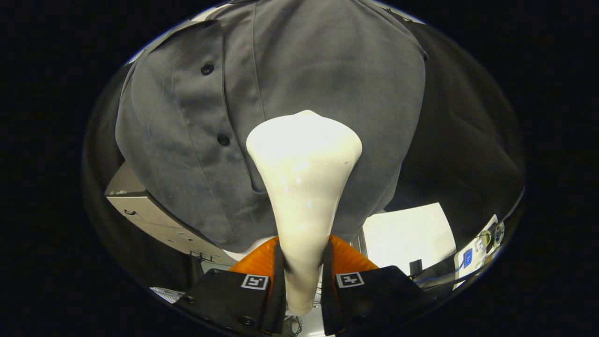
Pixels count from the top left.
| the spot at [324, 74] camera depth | 13 cm. |
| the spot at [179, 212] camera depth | 20 cm. |
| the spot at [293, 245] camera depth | 11 cm. |
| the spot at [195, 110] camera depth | 13 cm. |
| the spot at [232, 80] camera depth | 12 cm. |
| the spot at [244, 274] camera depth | 6 cm. |
